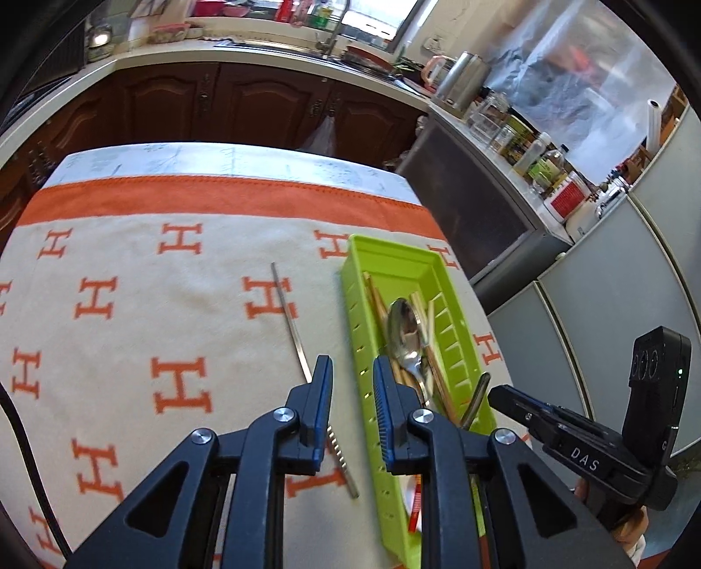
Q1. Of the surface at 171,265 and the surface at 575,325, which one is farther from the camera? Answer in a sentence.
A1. Between the surface at 171,265 and the surface at 575,325, the one that lies farther from the camera is the surface at 575,325.

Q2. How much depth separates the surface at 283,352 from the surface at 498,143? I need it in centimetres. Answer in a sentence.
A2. The extra depth of the surface at 498,143 over the surface at 283,352 is 50.1 centimeters.

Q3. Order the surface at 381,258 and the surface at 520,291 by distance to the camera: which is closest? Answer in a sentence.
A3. Of the surface at 381,258 and the surface at 520,291, nearest the camera position is the surface at 381,258.

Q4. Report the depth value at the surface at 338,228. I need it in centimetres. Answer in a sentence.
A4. The surface at 338,228 is at a depth of 32.9 centimeters.

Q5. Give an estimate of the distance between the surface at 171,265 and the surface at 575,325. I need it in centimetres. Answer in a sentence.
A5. The Euclidean distance from the surface at 171,265 to the surface at 575,325 measures 72.0 centimeters.

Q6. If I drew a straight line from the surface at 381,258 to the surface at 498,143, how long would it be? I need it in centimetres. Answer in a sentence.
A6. Measured in 3D, the distance from the surface at 381,258 to the surface at 498,143 is 81.3 centimeters.

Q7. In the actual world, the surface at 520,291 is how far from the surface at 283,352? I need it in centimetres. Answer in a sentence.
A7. The surface at 520,291 and the surface at 283,352 are 68.5 centimeters apart.

